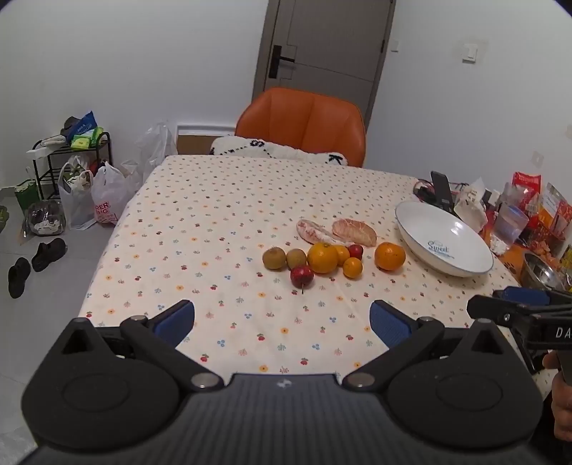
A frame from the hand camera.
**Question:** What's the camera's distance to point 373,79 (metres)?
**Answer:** 1.610 meters

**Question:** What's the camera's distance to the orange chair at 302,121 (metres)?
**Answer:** 0.924 meters

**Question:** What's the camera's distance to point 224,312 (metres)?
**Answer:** 0.253 meters

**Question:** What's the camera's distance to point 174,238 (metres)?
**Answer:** 0.329 meters

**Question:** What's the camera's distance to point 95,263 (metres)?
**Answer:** 1.181 meters

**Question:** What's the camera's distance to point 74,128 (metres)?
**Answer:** 1.235 meters

